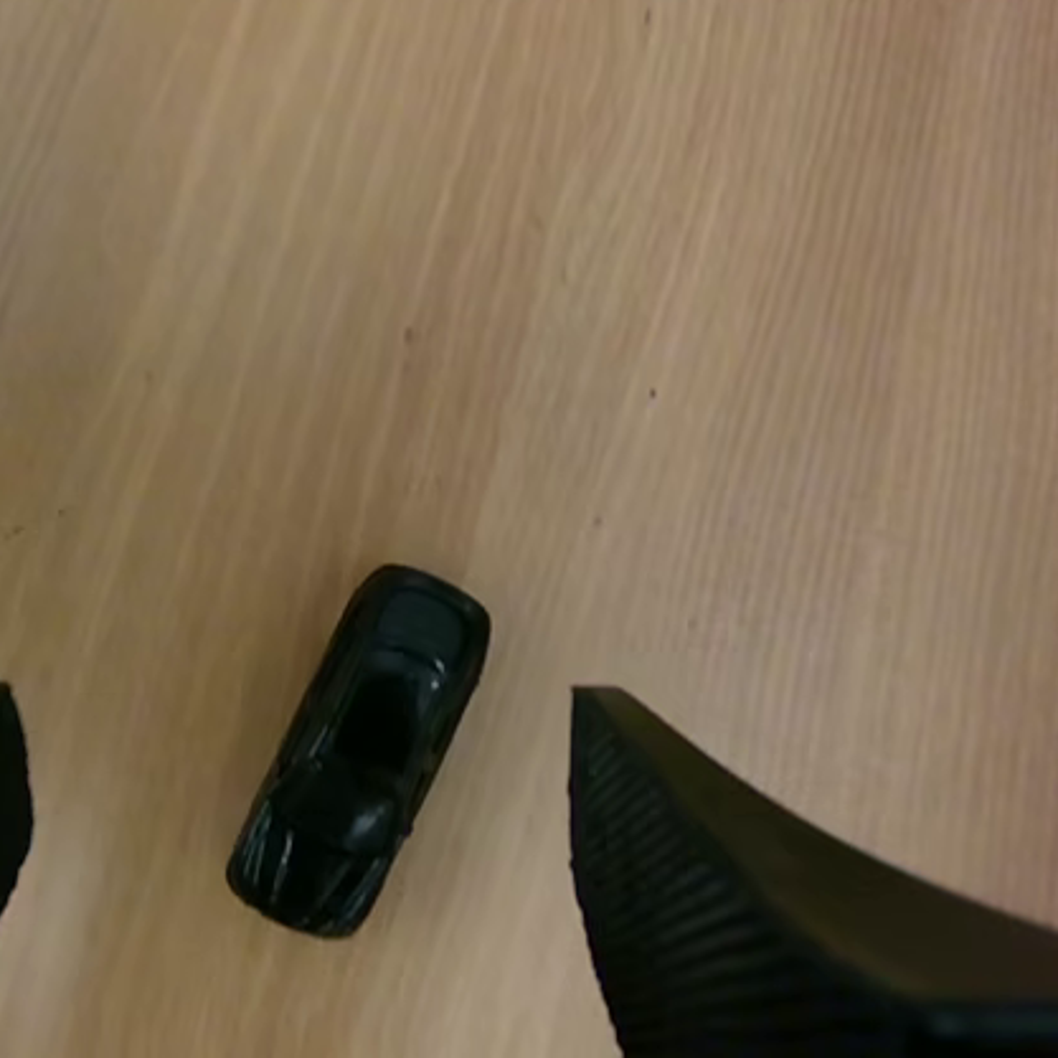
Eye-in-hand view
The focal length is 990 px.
Q1. Would you mind estimating how wide the small black toy car is, in mm? Format: JSON
A1. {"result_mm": 27}

Q2. Give me the longest visible dimension of the small black toy car. Measure in mm. Format: JSON
A2. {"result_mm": 66}

